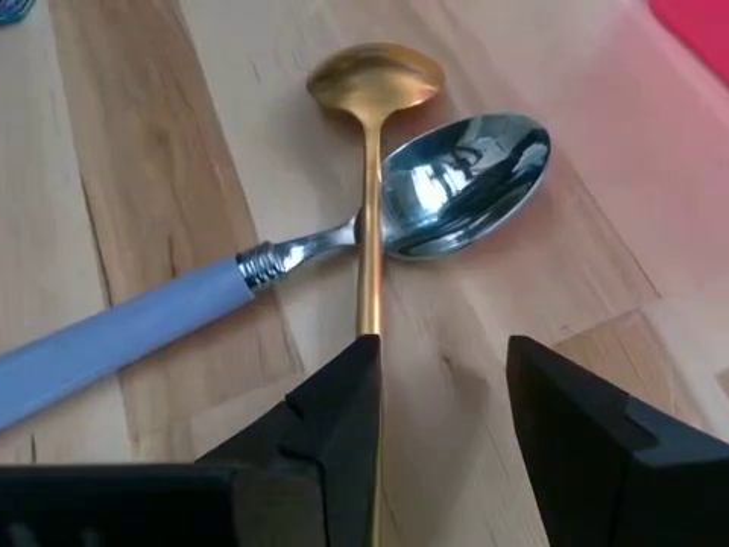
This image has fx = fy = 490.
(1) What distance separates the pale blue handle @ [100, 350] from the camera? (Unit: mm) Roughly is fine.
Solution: 123 mm.
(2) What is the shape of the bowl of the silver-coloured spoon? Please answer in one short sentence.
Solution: The bowl is a concave oval.
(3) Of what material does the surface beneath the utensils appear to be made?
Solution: Light-coloured wood
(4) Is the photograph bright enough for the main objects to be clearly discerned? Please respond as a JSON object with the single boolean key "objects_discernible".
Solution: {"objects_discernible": true}
